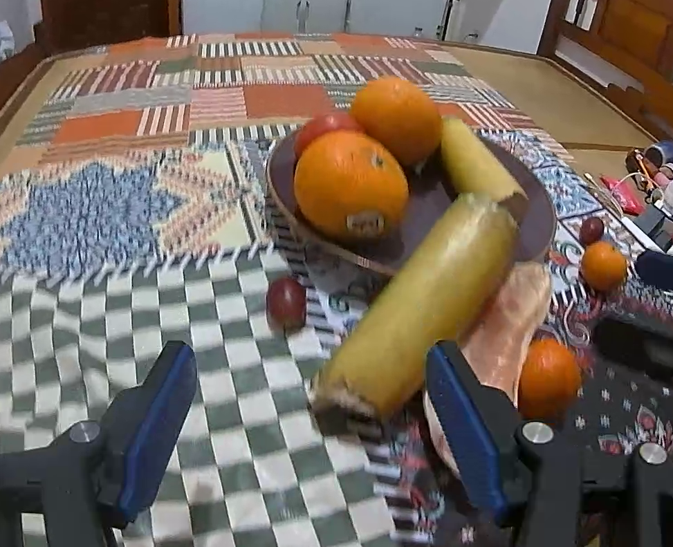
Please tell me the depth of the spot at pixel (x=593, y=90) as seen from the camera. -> Approx. 1270 mm.
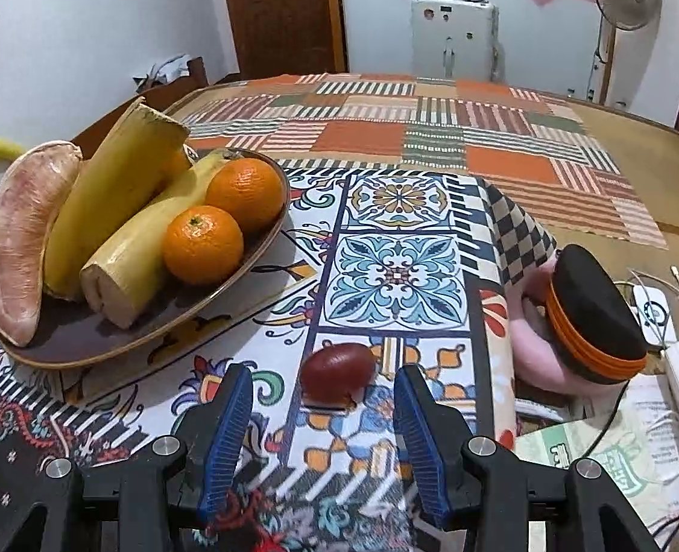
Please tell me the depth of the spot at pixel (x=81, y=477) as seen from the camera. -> Approx. 56 mm.
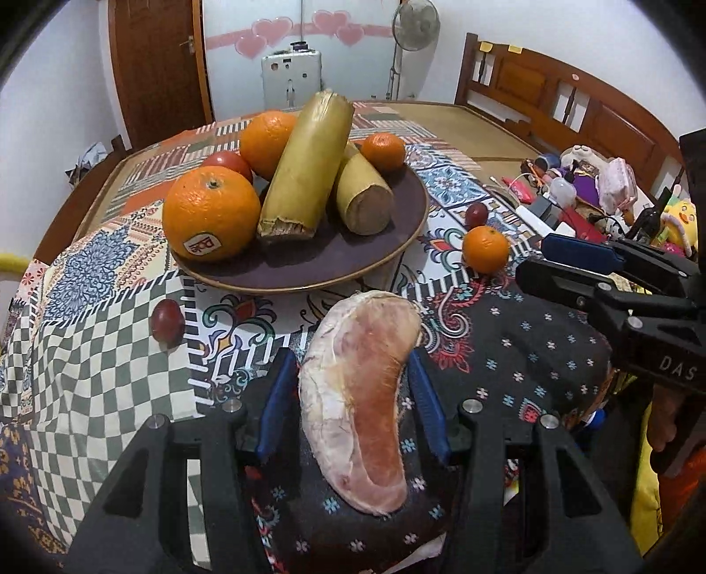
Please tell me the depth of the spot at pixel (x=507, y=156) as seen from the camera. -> Approx. 831 mm.
